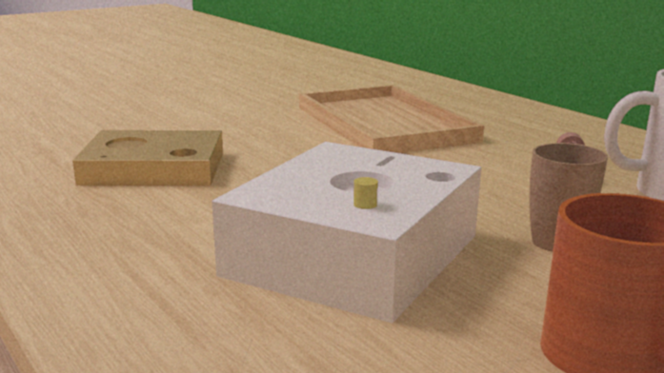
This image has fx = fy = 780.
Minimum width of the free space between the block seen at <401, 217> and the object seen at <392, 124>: 136 mm
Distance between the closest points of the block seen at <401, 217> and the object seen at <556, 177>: 33 mm
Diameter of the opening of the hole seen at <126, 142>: 37 mm
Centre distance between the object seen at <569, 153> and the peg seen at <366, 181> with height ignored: 154 mm
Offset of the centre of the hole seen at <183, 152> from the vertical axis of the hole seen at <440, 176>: 248 mm
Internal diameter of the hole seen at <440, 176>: 20 mm
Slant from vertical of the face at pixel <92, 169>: 0°
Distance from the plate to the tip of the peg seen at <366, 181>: 16 mm
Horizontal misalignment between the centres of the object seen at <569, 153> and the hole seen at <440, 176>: 89 mm
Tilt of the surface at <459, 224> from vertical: 0°
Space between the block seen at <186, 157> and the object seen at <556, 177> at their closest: 264 mm
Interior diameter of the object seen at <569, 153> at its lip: 46 mm
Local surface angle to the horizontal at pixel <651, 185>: 90°
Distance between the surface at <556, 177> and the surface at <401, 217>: 124 mm
